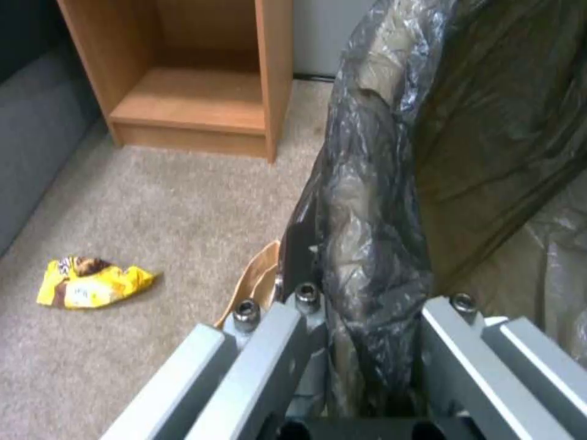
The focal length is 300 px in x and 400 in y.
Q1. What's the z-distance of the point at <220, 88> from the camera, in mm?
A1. 741 millimetres

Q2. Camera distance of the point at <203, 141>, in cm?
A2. 69.5 centimetres

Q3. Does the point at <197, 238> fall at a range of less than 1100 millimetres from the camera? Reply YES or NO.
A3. YES

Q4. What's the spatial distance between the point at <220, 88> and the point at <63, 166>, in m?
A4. 0.379 metres

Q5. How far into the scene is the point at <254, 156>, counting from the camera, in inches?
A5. 27.5 inches

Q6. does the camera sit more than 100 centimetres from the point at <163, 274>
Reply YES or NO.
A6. NO

